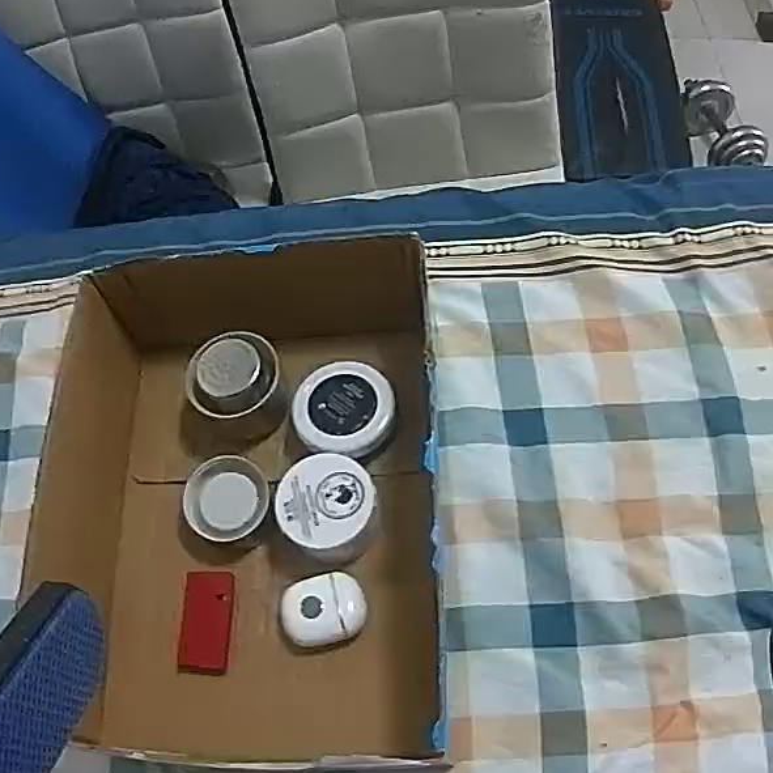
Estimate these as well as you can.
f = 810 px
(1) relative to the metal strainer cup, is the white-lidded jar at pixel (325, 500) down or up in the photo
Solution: down
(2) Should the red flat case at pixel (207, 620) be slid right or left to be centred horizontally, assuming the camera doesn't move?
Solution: right
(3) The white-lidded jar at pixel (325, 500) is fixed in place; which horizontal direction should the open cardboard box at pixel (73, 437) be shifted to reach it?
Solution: right
